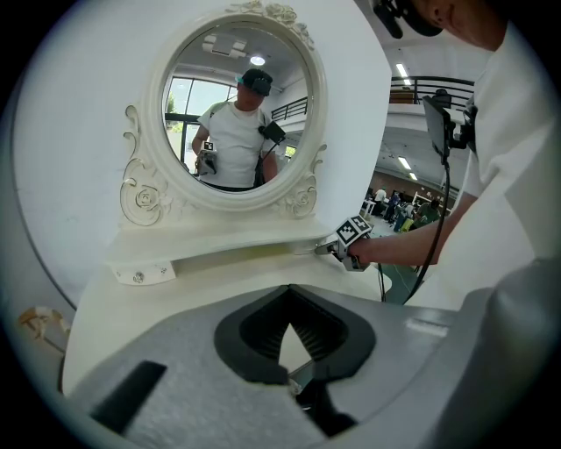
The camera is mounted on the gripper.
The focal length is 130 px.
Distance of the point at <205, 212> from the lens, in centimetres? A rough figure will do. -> Depth: 35 centimetres.
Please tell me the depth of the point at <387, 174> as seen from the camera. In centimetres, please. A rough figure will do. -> Around 438 centimetres.
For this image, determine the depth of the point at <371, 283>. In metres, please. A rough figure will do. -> Around 0.41 metres.
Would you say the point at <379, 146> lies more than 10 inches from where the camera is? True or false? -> true
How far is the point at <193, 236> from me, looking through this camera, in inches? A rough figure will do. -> 13 inches, roughly.
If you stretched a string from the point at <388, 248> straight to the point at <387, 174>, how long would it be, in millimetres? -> Roughly 6033 millimetres in a straight line.
